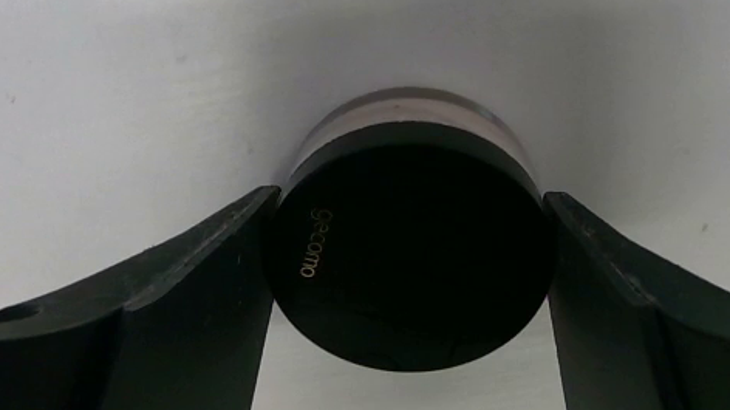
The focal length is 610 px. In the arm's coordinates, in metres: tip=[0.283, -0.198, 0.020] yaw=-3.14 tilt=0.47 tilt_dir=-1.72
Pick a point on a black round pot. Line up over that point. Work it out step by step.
Black round pot: pixel (412, 256)
Going straight down, the gripper lands at: (413, 202)
Offset right in the image ≈ -0.002 m
Offset up in the image ≈ 0.002 m
Image right, in the arm's axes = (cos(yaw), sin(yaw)) = (cos(-3.14), sin(-3.14)) = (-1.000, -0.002)
Image up, in the arm's axes = (-sin(yaw), cos(yaw)) = (0.002, -1.000)
Move = offset right * image right + offset up * image up = -0.002 * (-1.000, -0.002) + 0.002 * (0.002, -1.000) = (0.002, -0.002) m
Target = tip + move = (0.283, -0.198) + (0.002, -0.002) = (0.285, -0.200) m
Length of the move = sqrt(0.002^2 + (-0.002)^2) = 0.003 m
Lined up to begin with (within 0.02 m)? 0.003 < 0.02, so yes
